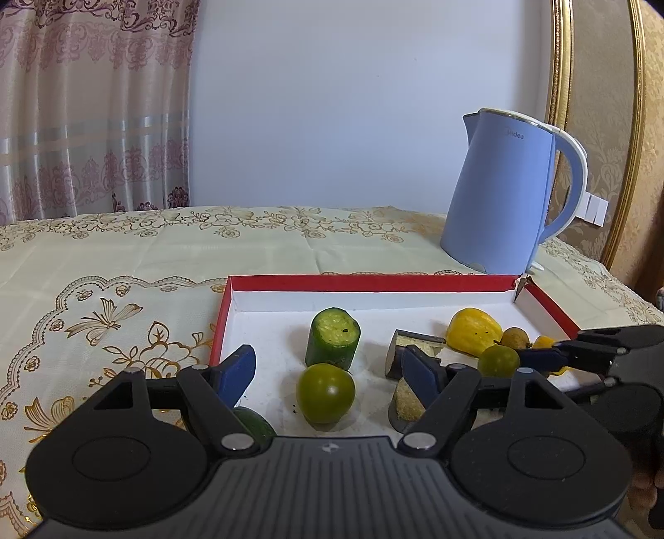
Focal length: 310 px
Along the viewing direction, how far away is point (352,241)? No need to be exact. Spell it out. Forty-four centimetres.
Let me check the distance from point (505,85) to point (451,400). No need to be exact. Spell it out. One hundred five centimetres.
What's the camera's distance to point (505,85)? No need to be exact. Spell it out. Seventy-three centimetres.
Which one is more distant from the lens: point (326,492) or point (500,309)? Point (500,309).
